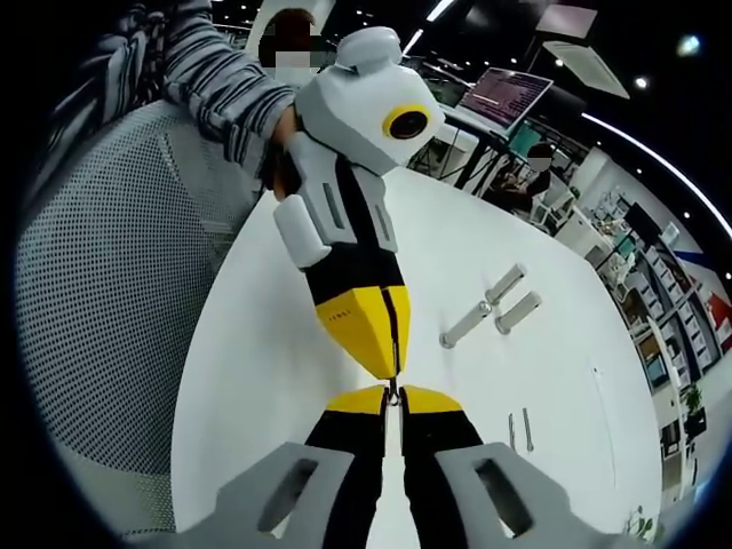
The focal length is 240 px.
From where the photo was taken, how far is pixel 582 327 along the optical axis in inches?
14.70

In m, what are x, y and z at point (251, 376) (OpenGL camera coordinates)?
(-0.092, -0.069, -0.145)

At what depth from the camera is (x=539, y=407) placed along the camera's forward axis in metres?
0.21

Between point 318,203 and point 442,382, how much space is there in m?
0.18

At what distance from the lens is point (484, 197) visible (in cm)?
205.4

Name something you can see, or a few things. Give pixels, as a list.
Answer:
- mesh chair (103, 286)
- small silver cotter pin (395, 392)

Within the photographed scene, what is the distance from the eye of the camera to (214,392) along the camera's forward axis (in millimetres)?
126

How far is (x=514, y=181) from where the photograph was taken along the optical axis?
1.96m

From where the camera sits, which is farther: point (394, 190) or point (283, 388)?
point (394, 190)

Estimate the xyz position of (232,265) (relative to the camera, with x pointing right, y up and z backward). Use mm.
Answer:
(-139, 13, -197)

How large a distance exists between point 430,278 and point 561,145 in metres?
6.54

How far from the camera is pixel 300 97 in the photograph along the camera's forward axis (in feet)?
0.33

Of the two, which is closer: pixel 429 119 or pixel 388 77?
pixel 388 77

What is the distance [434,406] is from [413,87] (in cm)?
14.7

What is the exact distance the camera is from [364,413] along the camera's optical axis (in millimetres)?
81

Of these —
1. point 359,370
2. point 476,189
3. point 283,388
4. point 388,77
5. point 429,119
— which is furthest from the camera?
point 476,189

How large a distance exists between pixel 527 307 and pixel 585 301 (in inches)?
17.20

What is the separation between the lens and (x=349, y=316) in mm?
102
